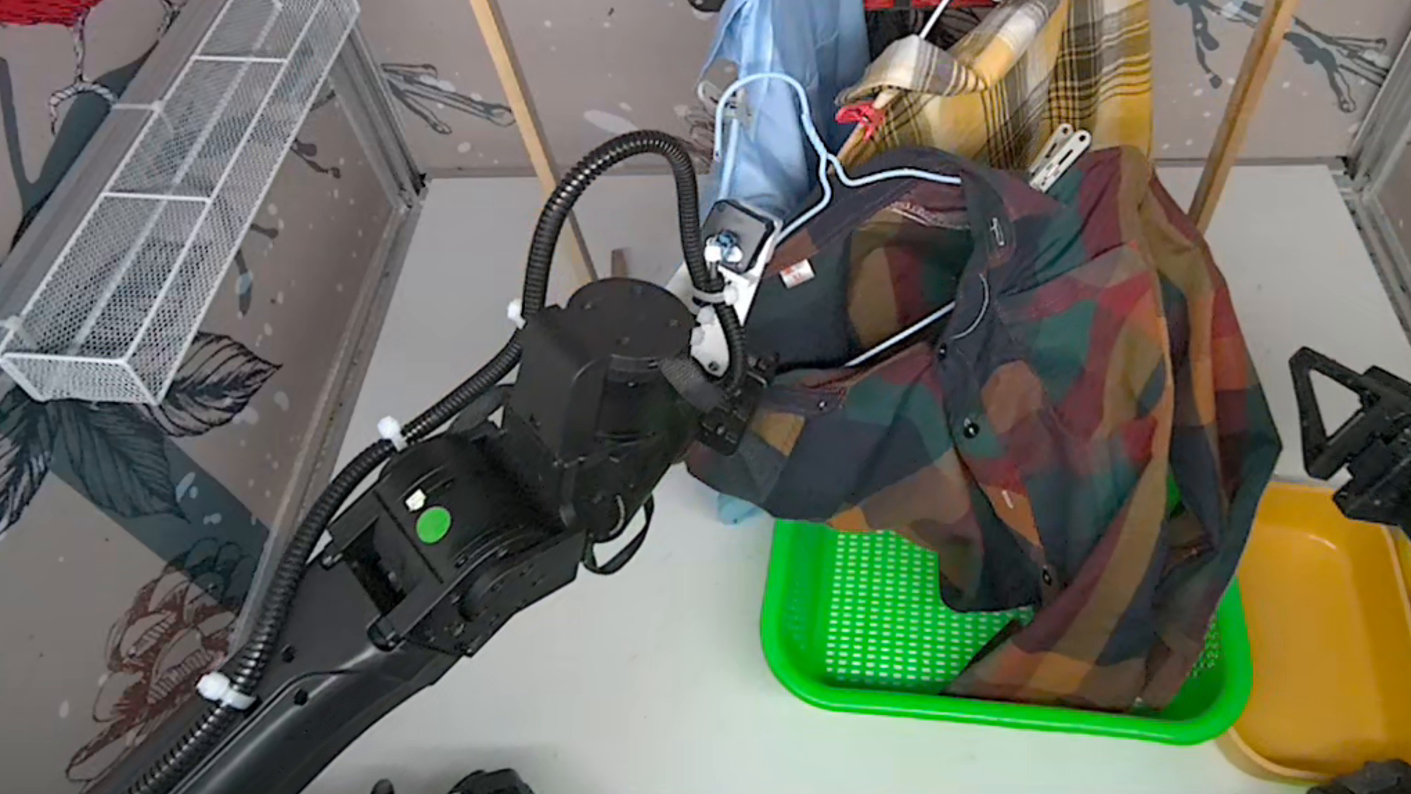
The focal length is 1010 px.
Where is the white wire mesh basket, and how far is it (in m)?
(121, 311), 0.712 m
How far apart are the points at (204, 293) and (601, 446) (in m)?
0.449
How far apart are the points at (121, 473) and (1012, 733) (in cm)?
72.3
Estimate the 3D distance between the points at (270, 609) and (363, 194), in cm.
87.6
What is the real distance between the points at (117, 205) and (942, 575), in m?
0.705
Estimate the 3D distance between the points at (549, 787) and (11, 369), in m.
0.491
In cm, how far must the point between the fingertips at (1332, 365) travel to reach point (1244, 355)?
13.8
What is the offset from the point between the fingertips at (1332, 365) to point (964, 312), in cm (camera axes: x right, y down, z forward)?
-23.1, -3.3, 1.0
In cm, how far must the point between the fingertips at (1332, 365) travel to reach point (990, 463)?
24.1
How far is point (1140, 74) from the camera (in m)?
0.948
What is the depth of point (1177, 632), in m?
0.821
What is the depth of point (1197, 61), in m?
1.196
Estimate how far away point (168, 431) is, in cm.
85.4
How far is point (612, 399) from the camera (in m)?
0.439
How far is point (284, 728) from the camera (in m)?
0.398
